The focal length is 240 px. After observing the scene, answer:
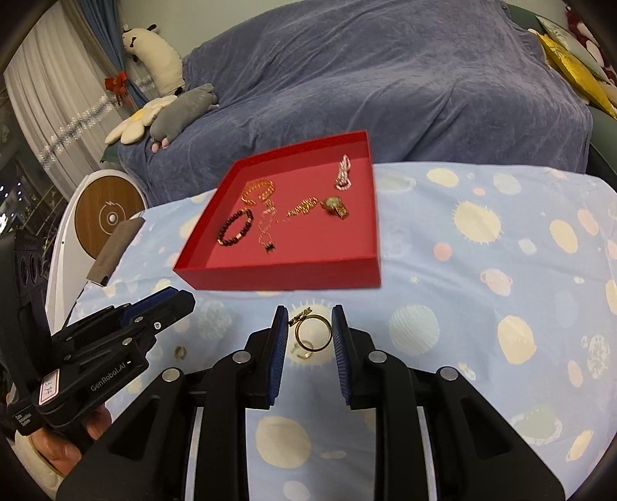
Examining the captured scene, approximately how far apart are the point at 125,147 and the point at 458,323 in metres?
1.514

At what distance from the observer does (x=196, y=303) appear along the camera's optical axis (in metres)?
0.273

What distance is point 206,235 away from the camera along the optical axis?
325mm

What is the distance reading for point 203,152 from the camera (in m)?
0.869

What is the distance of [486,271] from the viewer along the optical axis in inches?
7.38

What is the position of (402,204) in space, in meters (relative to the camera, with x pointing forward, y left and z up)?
(0.276, -0.116, 0.057)

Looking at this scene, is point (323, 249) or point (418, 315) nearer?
point (418, 315)

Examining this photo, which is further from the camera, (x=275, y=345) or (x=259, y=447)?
(x=259, y=447)

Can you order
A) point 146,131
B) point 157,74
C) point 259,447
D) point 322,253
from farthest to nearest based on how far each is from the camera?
point 157,74 > point 146,131 > point 322,253 > point 259,447

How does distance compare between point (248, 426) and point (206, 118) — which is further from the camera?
point (206, 118)

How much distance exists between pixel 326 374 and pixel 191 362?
15.7cm

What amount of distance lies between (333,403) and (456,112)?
0.790m

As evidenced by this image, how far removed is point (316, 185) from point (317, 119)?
46.7 cm

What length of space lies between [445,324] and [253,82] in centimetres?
129.9

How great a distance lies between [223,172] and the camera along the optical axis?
909mm

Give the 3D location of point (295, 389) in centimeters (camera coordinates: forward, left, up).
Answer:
(18.4, 1.2, -12.2)

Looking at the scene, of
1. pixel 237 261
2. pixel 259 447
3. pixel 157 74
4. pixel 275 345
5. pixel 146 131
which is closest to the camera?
pixel 275 345

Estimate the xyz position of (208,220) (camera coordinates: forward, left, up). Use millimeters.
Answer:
(333, 150, 45)

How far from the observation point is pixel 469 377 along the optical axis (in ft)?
0.459

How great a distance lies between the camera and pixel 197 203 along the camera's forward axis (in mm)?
444

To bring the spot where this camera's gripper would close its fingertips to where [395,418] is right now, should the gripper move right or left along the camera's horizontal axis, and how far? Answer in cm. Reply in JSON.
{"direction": "right", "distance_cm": 2.1}

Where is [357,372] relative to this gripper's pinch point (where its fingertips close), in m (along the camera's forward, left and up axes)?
(-0.059, -0.015, -0.004)

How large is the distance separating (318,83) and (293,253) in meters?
0.821

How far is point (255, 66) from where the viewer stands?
954mm

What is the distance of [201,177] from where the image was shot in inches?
37.32

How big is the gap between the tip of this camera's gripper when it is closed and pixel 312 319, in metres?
0.096

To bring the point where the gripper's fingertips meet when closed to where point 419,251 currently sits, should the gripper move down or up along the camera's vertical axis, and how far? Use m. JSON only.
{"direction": "up", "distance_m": 0.035}
